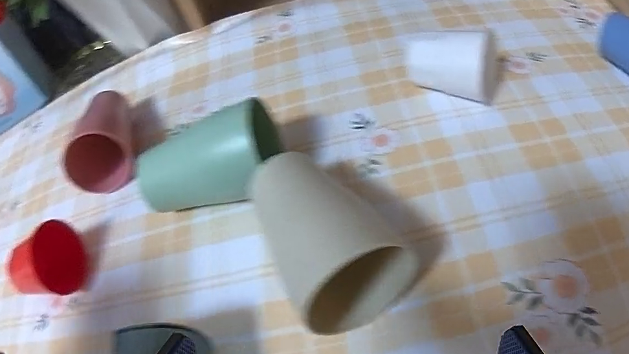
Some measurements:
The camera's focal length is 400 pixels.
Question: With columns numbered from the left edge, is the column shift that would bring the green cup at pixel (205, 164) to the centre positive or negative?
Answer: Positive.

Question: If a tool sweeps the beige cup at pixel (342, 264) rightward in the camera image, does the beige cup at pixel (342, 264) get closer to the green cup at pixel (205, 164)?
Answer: No.

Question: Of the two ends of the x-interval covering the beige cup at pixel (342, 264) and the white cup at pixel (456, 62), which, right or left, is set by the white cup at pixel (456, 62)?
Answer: Right.

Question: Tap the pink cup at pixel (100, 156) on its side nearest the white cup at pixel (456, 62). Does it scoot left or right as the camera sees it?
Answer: Left.

